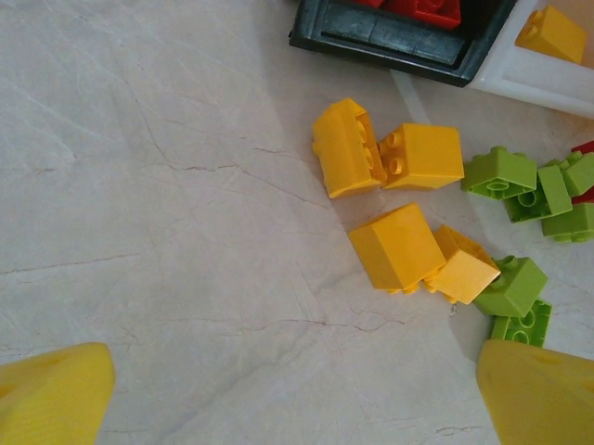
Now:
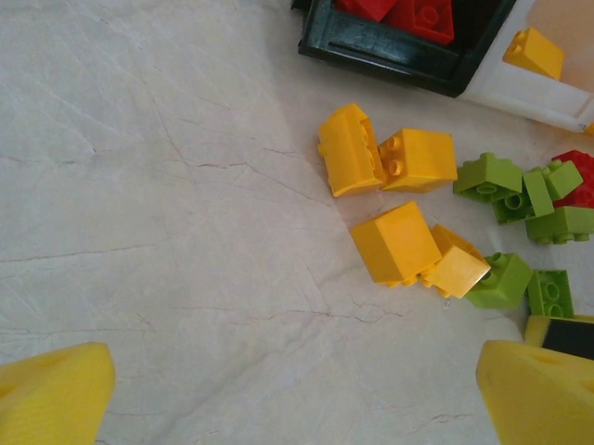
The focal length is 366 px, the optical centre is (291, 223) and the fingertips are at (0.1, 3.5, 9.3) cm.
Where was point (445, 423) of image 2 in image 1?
[451, 435]
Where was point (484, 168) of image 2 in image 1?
[494, 163]
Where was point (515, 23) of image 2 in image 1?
[530, 2]
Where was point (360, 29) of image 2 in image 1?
[356, 16]
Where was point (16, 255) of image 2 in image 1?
out of view
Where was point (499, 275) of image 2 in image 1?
[510, 280]
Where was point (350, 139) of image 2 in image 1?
[345, 137]
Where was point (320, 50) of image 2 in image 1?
[312, 41]
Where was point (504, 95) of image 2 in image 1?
[517, 82]
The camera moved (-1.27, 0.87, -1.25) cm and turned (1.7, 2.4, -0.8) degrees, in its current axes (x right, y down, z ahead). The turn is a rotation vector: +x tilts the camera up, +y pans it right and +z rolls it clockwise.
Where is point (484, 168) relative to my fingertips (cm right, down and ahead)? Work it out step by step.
Same point in image 1: (494, 163)
Lens distortion: small
Without the rotation = (494, 163) rotated by (-1.7, -2.4, 0.8) degrees = (474, 178)
Shift in x = 474 − 484 = -10 px
Pixels from centre = 474 − 291 = 183 px
Depth = (focal length × move right − pixels from centre × move ahead) ÷ shift = (366 × (-1.27) − 183 × (-1.25)) ÷ (-10) = (-464.82 − (-228.75)) ÷ (-10) = -236.07 ÷ (-10) = 23.6 cm
Right of the camera = (x − centre x) × depth ÷ focal length = (484 − 291) × 23.6 ÷ 366 = 12.4 cm
Down from the camera = (y − centre y) × depth ÷ focal length = (168 − 223) × 23.6 ÷ 366 = -3.5 cm
Offset = (right, down, depth) − fingertips = (12.4, -3.5, 23.6) − (0.1, 3.5, 9.3) = (12.3, -7.0, 14.3) cm
Between the fingers? no
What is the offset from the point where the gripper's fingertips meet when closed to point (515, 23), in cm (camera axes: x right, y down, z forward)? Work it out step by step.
Same point in image 1: (530, 2)
Lens distortion: small
Without the rotation = (530, 2) rotated by (-1.7, -2.4, 0.8) degrees = (508, 25)
Shift in x = 508 − 515 = -7 px, too small to triangulate
Depth ≈ 22.5 cm
Right of the camera ≈ 14.0 cm
Down from the camera ≈ -12.5 cm
Offset = (right, down, depth) − fingertips = (14.0, -12.5, 22.5) − (0.1, 3.5, 9.3) = (13.9, -16.0, 13.2) cm
Between the fingers? no
